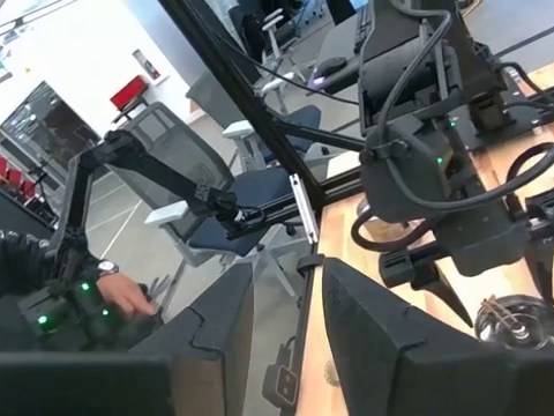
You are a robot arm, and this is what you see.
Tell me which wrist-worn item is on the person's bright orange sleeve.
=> The sleeve is black, not orange; there's a watch at the wrist.
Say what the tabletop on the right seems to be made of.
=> Light wood
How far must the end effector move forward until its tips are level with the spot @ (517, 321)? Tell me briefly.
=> Approx. 0.203 meters.
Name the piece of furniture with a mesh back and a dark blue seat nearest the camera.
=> An office chair
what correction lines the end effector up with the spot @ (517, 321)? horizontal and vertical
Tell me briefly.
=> 0.243 meters to the right and 0.171 meters down.
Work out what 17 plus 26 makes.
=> 43
